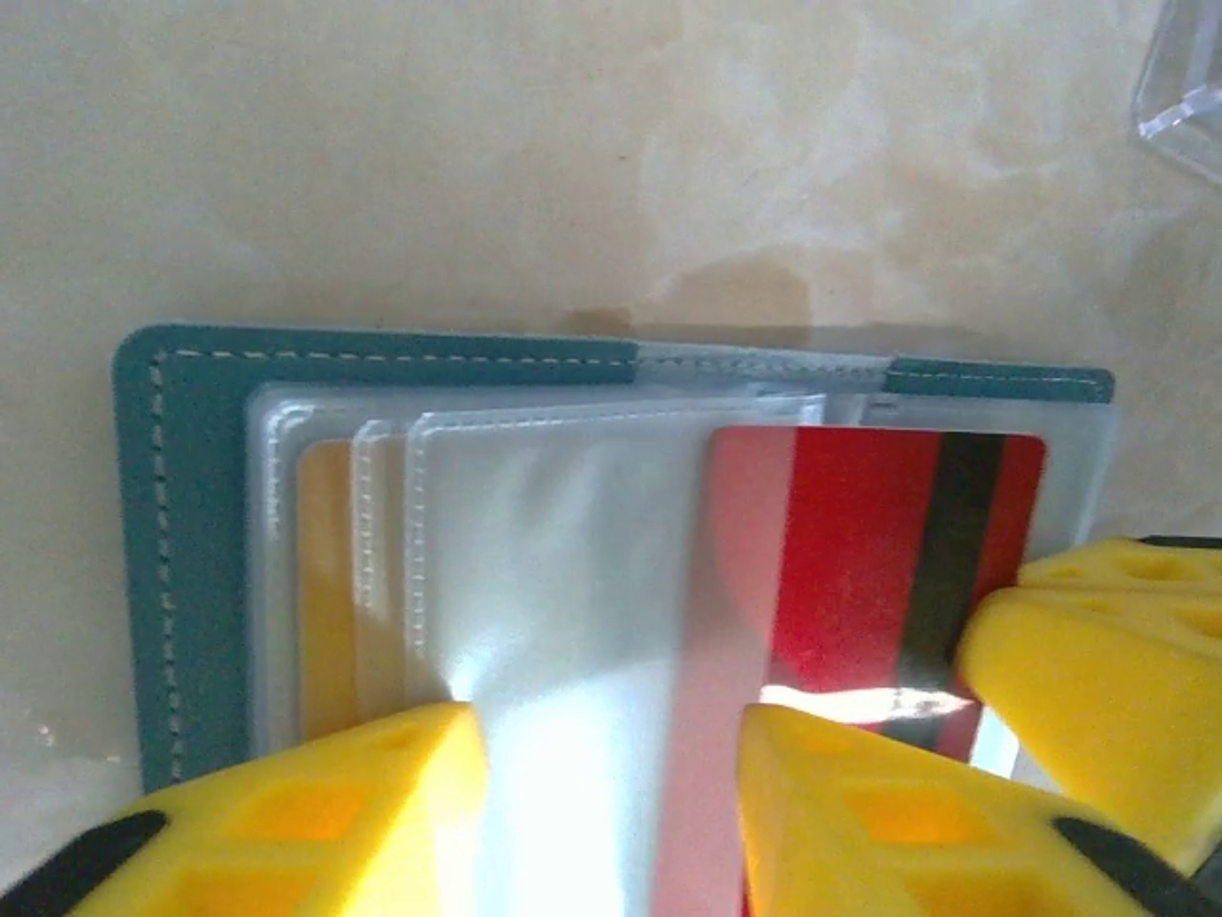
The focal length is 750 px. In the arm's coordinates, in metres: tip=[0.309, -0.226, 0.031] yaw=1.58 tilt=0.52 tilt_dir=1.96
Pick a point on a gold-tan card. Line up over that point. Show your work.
Gold-tan card: pixel (329, 574)
Going straight down, the gripper lands at: (577, 707)
Offset right in the picture ≈ -0.029 m
Offset up in the picture ≈ 0.024 m
Picture right, in the arm's axes = (cos(yaw), sin(yaw)) = (cos(1.58), sin(1.58)) = (-0.009, 1.000)
Picture up, in the arm's axes = (-sin(yaw), cos(yaw)) = (-1.000, -0.009)
Move = offset right · picture right + offset up · picture up = -0.029 · (-0.009, 1.000) + 0.024 · (-1.000, -0.009) = (-0.024, -0.029) m
Target = tip + move = (0.309, -0.226) + (-0.024, -0.029) = (0.285, -0.255) m
Length of the move = √((-0.024)² + (-0.029)²) = 0.038 m
Lined up to begin with (within 0.02 m)? 0.038 ≥ 0.02, so no
